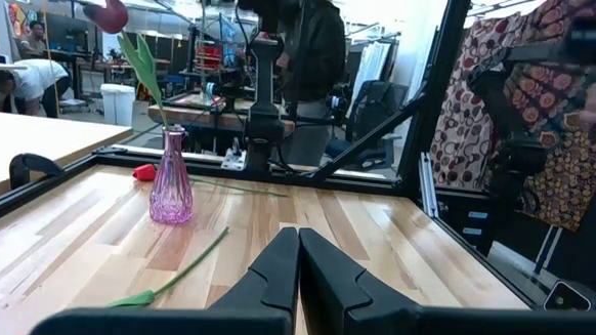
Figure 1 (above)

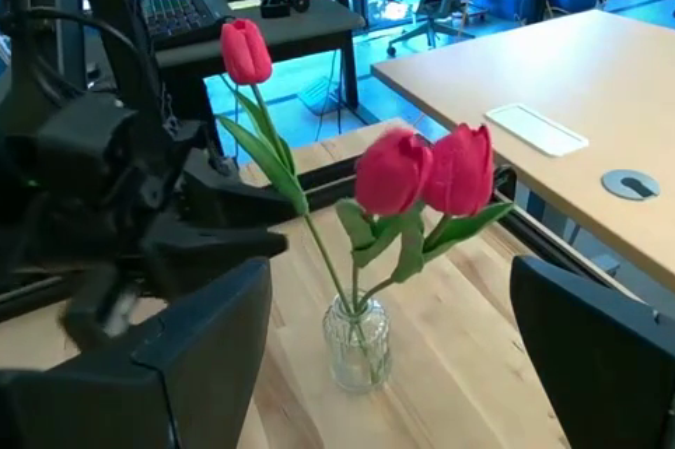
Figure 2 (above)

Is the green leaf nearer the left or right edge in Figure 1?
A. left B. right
A. left
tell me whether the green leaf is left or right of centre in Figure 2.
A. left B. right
B. right
